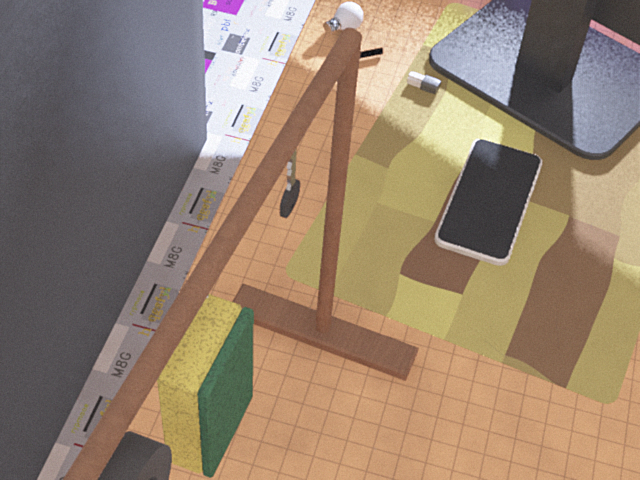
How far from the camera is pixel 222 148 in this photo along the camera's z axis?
193.8 cm

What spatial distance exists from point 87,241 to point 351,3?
0.534 meters

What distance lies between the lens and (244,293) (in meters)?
0.928

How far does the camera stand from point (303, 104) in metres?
0.621

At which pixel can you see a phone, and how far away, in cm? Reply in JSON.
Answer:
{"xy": [489, 202], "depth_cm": 101.4}

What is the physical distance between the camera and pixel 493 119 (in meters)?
1.096

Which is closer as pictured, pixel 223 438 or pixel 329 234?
pixel 223 438

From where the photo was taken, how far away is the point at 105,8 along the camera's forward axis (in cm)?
133.0

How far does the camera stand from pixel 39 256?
1.323m

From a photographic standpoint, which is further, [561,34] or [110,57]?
[110,57]

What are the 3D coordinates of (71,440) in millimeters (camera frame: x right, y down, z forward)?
(-354, 285, 1559)

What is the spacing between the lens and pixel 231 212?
568mm

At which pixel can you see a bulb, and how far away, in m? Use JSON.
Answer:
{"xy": [344, 18], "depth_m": 1.149}

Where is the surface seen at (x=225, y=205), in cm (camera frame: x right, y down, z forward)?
(-8.7, -3.2, 100.5)

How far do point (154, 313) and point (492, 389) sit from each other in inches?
35.56

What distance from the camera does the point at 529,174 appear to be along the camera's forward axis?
1.039 metres

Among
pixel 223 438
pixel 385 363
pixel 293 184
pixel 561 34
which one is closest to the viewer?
pixel 223 438

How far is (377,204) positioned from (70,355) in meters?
0.675

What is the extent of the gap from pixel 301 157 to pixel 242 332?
1.693 feet
